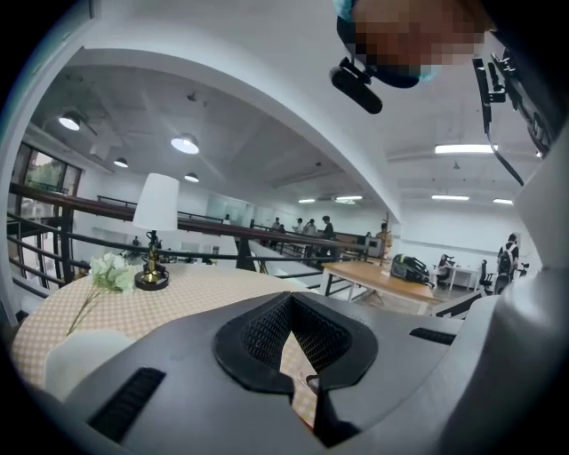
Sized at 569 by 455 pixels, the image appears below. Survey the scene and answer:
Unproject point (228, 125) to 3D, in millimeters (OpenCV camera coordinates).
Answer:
(-1408, -2430, 2636)

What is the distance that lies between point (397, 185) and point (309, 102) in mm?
4577

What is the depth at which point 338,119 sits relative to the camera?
149.3 centimetres

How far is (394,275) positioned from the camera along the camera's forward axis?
1.135 m

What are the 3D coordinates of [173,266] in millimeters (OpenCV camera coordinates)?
(-547, 189, 523)

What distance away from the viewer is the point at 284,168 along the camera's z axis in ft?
15.104

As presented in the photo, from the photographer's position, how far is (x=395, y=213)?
12.016 ft

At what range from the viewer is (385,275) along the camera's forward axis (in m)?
1.113

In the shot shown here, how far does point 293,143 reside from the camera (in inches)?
127.02

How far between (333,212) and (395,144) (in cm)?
362.8

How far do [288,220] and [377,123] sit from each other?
4.372m

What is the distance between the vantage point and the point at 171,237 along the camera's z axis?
3.933m

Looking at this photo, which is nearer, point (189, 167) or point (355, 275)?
point (355, 275)

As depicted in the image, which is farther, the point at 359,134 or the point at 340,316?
the point at 359,134

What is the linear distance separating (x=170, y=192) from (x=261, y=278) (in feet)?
1.866

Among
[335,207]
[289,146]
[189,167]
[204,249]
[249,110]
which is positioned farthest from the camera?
[335,207]

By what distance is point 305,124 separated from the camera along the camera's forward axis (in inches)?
46.10

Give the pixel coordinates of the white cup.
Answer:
[80,359]
